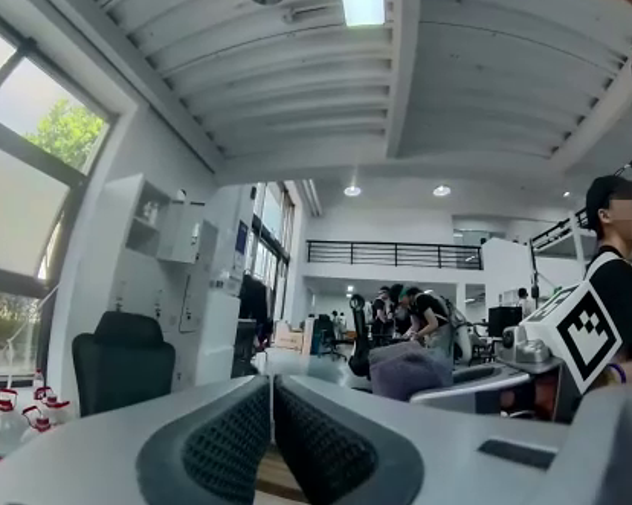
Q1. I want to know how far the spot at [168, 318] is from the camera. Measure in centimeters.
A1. I'd say 132.6 centimeters.

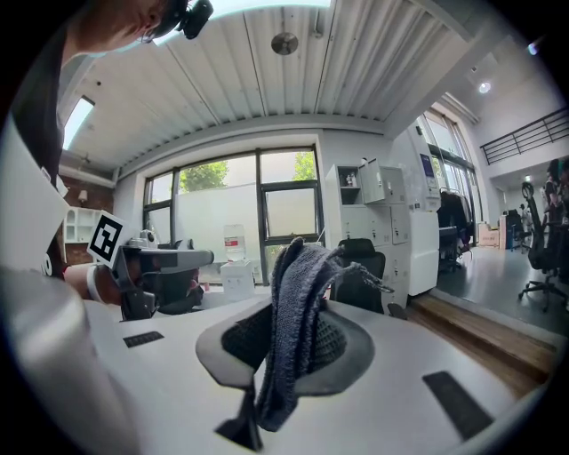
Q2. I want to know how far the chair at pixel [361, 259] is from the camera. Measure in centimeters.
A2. I'd say 115.4 centimeters.

